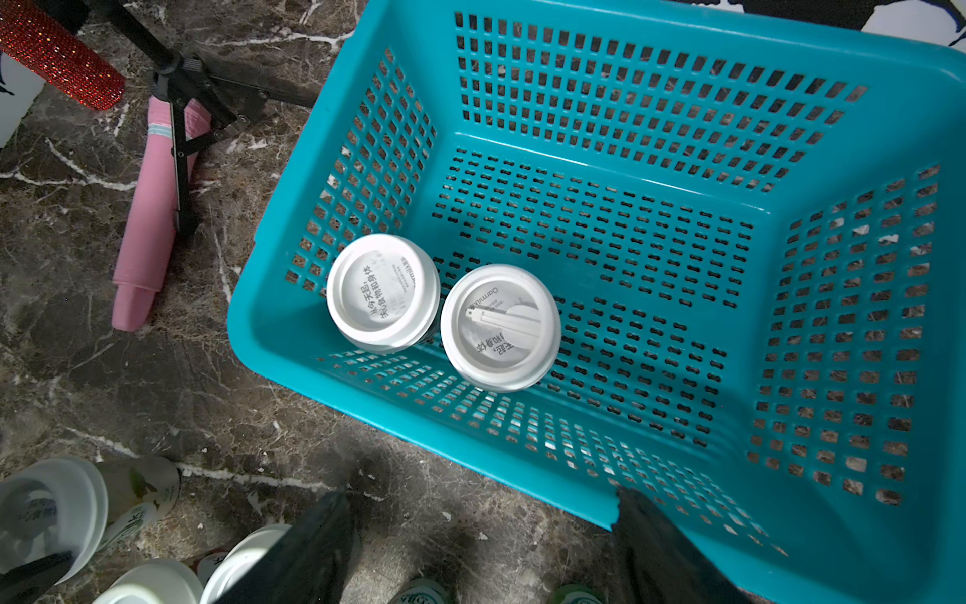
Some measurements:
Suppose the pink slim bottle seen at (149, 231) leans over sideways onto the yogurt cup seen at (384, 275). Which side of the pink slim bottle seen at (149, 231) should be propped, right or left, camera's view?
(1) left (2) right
(2) right

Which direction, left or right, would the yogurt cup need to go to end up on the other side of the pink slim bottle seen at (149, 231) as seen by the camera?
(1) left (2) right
(1) left

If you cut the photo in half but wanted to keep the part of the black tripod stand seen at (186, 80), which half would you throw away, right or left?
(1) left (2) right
(2) right

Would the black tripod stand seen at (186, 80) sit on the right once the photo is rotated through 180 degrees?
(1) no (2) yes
(2) yes

